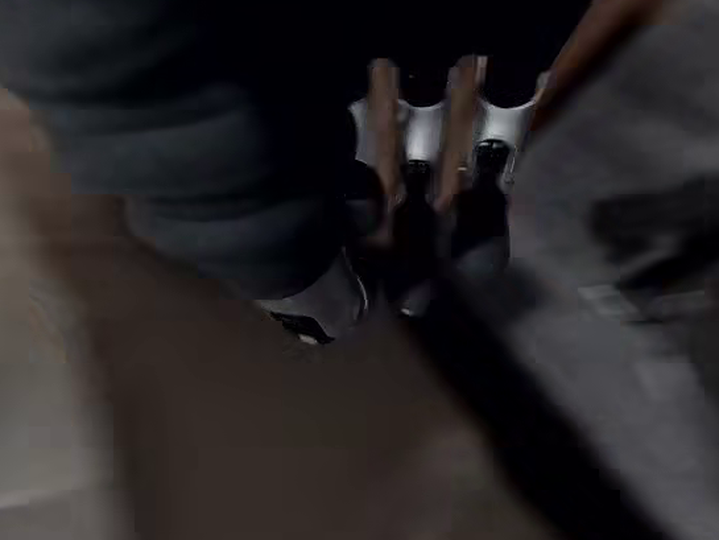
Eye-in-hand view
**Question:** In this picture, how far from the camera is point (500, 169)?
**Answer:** 10.6 cm

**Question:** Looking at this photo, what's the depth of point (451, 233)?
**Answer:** 11.5 cm

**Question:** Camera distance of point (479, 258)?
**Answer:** 10.9 cm

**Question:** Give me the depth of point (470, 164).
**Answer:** 10.7 cm

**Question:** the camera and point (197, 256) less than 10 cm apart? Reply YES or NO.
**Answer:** YES

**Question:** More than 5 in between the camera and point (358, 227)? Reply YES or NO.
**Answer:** NO

